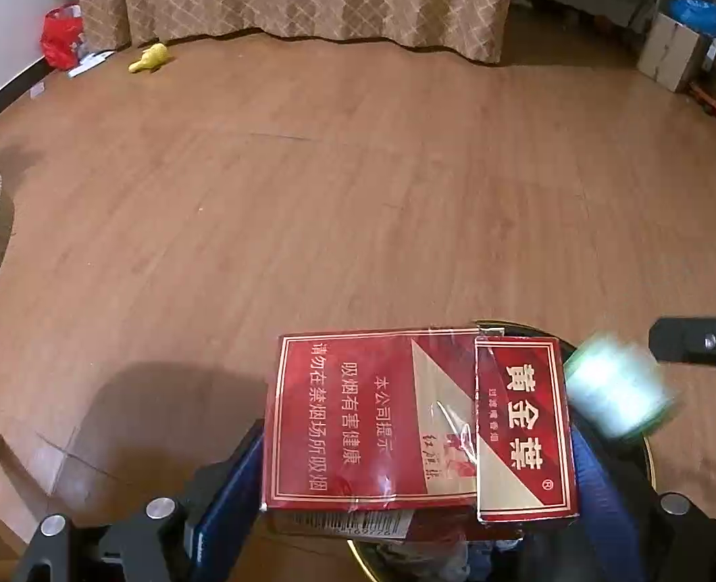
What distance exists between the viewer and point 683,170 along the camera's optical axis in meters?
0.979

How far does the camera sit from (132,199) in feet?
2.560

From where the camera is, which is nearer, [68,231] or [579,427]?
[579,427]

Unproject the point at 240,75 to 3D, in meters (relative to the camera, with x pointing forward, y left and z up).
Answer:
(1.148, 0.384, 0.670)

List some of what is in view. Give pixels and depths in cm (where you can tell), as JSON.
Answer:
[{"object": "red cigarette carton", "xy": [413, 423], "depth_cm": 10.0}, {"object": "red bag", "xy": [59, 34]}]

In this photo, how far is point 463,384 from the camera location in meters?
0.106

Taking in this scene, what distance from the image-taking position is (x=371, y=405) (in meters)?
0.103

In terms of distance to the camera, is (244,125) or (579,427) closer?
(579,427)

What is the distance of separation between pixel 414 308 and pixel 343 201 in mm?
265

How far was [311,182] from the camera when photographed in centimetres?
80.1

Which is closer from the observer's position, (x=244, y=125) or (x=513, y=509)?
(x=513, y=509)

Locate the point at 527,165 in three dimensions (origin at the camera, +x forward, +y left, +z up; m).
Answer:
(0.879, -0.383, 0.297)

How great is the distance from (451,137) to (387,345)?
0.921 meters

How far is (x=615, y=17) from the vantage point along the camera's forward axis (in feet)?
6.057

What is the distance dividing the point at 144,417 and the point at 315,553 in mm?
291

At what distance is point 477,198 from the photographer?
31.07 inches

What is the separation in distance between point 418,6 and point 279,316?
1.176 metres

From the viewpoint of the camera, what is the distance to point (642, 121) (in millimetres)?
1152
